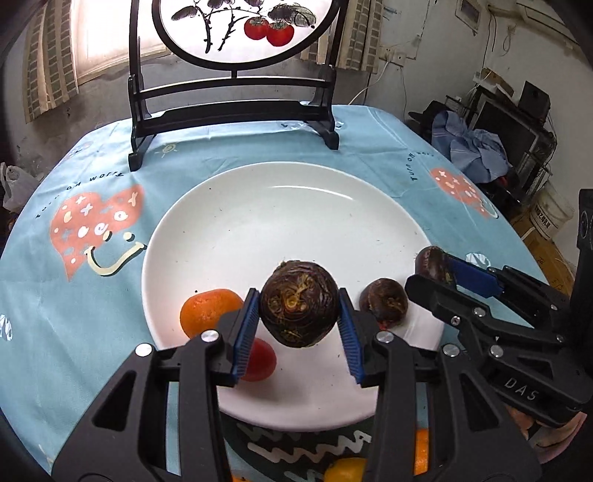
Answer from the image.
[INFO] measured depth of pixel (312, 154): 35.3 cm
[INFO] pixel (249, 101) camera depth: 34.5 cm
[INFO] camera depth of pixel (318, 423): 9.6 cm
